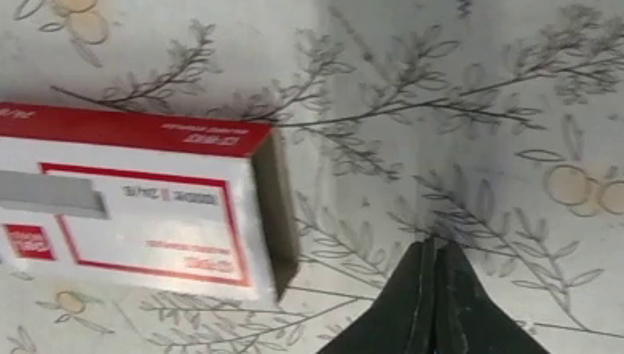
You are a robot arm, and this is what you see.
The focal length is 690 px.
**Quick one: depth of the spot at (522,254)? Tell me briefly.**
About 143 mm from the camera.

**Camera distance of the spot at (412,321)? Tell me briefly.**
I'd estimate 95 mm.

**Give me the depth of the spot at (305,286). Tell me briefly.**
The depth is 170 mm.

